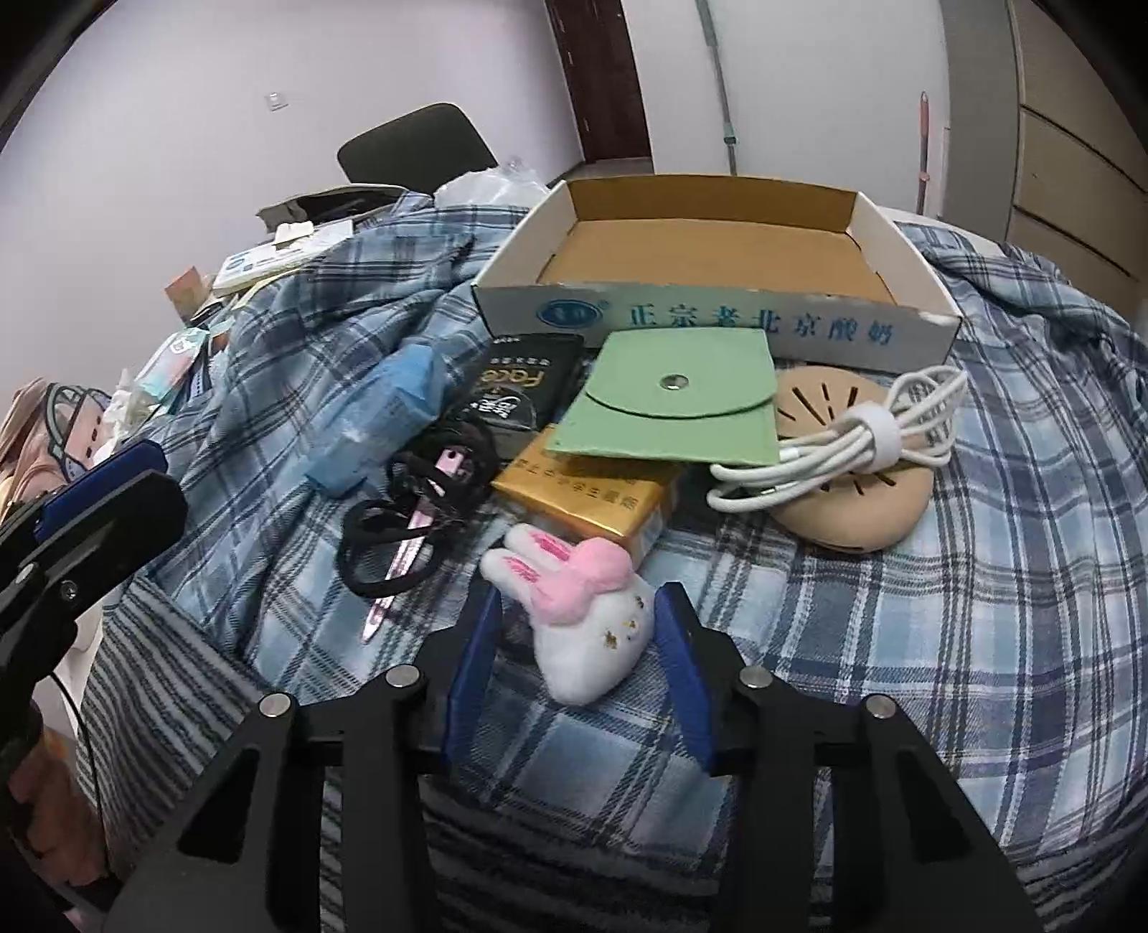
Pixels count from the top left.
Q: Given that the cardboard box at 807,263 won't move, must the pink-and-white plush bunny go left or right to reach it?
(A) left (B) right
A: B
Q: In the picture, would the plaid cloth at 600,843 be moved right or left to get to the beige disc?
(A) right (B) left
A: A
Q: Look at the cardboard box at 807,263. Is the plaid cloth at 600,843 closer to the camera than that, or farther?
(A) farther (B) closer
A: B
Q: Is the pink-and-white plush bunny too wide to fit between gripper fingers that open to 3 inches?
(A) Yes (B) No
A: B
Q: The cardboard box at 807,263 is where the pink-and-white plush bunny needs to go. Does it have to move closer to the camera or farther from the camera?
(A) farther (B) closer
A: A
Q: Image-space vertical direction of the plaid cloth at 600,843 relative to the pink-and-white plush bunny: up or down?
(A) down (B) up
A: A
